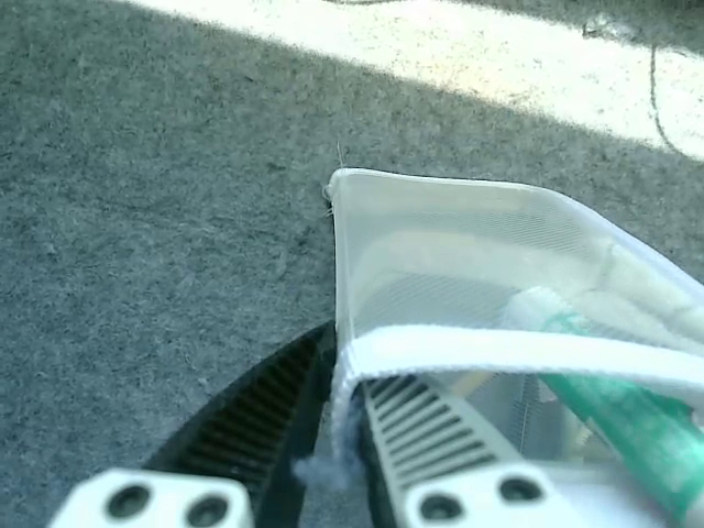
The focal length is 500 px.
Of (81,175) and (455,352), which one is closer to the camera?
(455,352)

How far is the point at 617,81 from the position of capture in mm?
301

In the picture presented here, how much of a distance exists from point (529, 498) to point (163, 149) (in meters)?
0.280

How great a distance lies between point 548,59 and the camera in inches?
11.87

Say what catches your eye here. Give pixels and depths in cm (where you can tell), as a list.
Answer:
- pouch (463, 254): 27.7 cm
- green pen (616, 424)

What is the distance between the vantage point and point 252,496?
0.079 meters

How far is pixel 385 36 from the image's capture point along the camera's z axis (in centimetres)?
30.1

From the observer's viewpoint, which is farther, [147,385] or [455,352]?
[147,385]

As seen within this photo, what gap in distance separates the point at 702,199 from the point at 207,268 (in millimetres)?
298

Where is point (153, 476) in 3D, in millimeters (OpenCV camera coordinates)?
(-31, 33, 78)

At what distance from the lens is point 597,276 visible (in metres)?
0.270

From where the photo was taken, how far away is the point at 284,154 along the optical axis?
0.296 meters

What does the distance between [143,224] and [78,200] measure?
41 millimetres

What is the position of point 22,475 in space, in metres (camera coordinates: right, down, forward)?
(-0.188, 0.121, 0.283)

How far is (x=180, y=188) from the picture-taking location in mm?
294

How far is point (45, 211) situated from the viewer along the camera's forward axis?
292 mm

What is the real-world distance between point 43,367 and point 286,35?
24.1 cm
